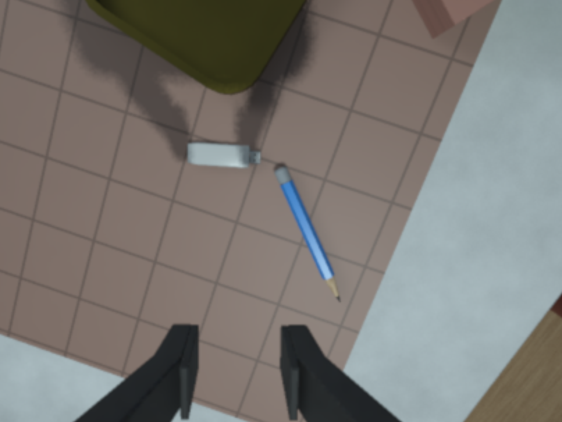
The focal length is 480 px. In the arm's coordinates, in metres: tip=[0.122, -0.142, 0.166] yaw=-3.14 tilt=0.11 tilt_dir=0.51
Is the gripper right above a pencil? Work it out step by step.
Pencil: at (306, 229)
Where the gripper would land: (263, 242)
Error right in the picture ≈ 0.028 m
Error up in the picture ≈ 0.012 m
Picture right, in the arm's axes = (cos(yaw), sin(yaw)) = (cos(-3.14), sin(-3.14)) = (-1.000, -0.002)
Picture up, in the arm's axes = (-sin(yaw), cos(yaw)) = (0.002, -1.000)
Move = error right × picture right + error up × picture up = 0.028 × (-1.000, -0.002) + 0.012 × (0.002, -1.000) = (-0.028, -0.012) m
New position = tip + move = (0.122, -0.142) + (-0.028, -0.012) = (0.094, -0.154) m
Length of the move = √((-0.028)² + (-0.012)²) = 0.030 m
Lined up (within 0.02 m)? 0.030 ≥ 0.02, so no
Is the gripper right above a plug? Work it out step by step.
Plug: at (221, 155)
Where the gripper would land: (263, 242)
Error right in the picture ≈ -0.027 m
Error up in the picture ≈ 0.057 m
Picture right, in the arm's axes = (cos(yaw), sin(yaw)) = (cos(-3.14), sin(-3.14)) = (-1.000, -0.002)
Picture up, in the arm's axes = (-sin(yaw), cos(yaw)) = (0.002, -1.000)
Move = error right × picture right + error up × picture up = -0.027 × (-1.000, -0.002) + 0.057 × (0.002, -1.000) = (0.027, -0.057) m
New position = tip + move = (0.122, -0.142) + (0.027, -0.057) = (0.149, -0.199) m
Length of the move = √(0.027² + (-0.057)²) = 0.063 m
Lined up (within 0.02 m)? 0.063 ≥ 0.02, so no
